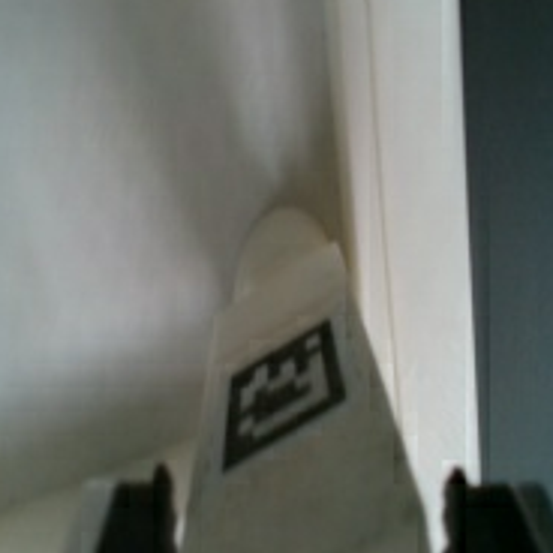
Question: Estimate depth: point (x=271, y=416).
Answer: about 8.2 cm

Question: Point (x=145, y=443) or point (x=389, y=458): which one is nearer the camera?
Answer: point (x=389, y=458)

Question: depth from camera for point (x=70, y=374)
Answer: about 15.1 cm

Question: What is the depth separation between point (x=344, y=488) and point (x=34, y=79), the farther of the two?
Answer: about 6.8 cm

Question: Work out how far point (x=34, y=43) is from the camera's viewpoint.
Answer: about 13.3 cm

